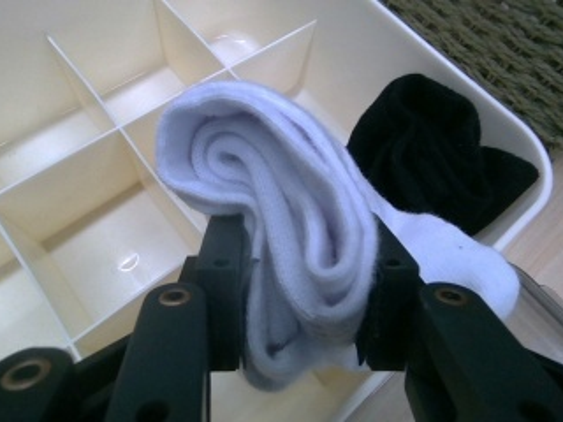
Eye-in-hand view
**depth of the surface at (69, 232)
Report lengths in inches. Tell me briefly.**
The camera sees the surface at (69, 232) at a depth of 7.0in.

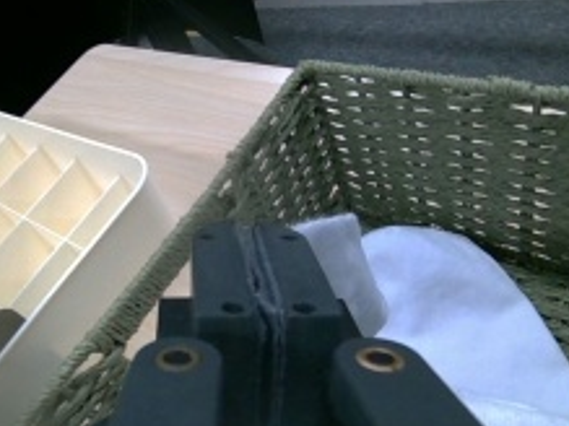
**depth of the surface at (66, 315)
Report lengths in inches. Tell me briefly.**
The camera sees the surface at (66, 315) at a depth of 12.6in.

